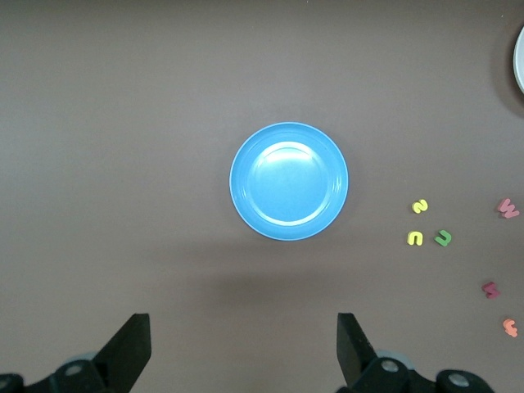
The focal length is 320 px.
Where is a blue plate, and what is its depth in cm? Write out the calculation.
Position in the image: (288, 178)
Opposite edges: (247, 223), (330, 139)
Apparent size = √((330 − 247)² + (223 − 139)²) = 118 px
Physical size ≈ 19.6 cm
Distance from the camera = focal length × physical size / apparent size = 320 × 19.6 / 118 = 53.2 cm
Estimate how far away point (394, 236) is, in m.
0.559
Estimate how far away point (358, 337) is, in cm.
12.4
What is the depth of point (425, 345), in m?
0.575
